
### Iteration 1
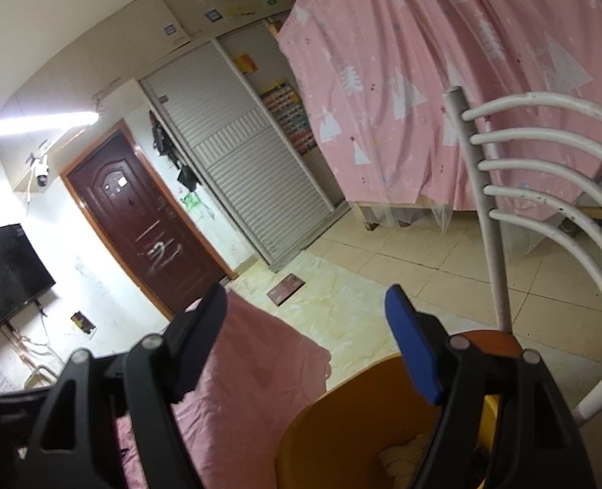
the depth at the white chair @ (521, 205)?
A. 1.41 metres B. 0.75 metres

B

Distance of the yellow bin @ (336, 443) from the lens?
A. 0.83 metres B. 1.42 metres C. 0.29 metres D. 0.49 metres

C

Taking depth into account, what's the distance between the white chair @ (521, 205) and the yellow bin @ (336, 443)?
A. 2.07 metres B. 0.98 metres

B


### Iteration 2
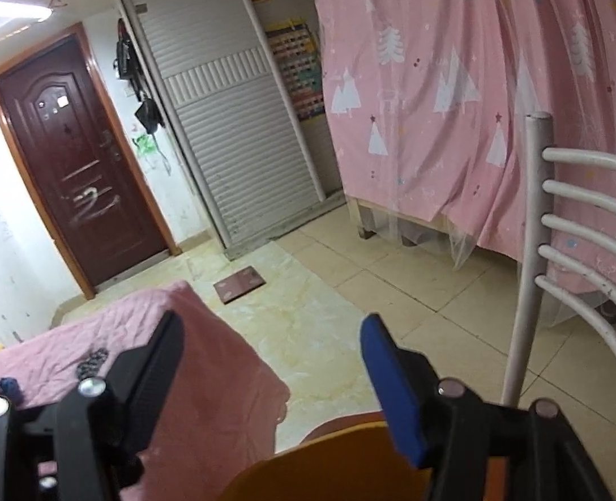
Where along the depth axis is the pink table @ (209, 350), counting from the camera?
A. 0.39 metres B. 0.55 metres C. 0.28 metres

A

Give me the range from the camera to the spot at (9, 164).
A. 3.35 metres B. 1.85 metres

B

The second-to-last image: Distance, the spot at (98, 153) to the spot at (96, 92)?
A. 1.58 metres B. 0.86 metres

B

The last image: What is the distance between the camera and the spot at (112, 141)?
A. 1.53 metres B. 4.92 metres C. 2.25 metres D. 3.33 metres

C

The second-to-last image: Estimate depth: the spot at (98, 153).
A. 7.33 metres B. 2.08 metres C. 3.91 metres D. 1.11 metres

B

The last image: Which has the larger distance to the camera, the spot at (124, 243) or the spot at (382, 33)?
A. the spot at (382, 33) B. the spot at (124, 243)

B

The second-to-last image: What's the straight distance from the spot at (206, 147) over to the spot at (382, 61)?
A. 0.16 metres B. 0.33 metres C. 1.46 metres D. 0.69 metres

C

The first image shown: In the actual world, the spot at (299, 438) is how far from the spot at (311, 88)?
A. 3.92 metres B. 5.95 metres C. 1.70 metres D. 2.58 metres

C

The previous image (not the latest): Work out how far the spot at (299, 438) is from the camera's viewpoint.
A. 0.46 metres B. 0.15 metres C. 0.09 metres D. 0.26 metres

D

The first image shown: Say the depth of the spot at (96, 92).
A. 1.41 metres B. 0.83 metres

A

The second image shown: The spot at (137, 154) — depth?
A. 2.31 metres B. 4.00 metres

A

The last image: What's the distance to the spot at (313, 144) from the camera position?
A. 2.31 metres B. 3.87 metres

A

